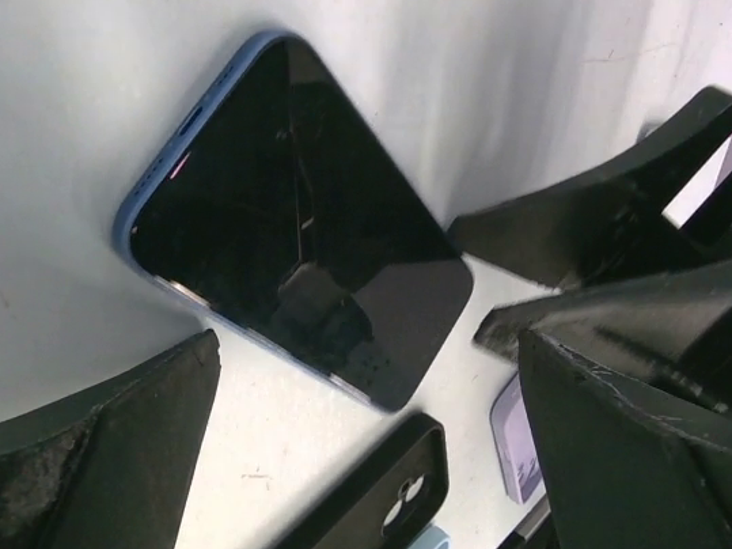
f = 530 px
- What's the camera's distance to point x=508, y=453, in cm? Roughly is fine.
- 37 cm
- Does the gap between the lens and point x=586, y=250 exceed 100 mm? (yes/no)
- Yes
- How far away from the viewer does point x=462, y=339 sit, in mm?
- 268 mm
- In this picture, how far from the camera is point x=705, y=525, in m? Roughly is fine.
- 0.06 m
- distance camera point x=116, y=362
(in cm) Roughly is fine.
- 13 cm
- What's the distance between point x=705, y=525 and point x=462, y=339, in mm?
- 203 mm
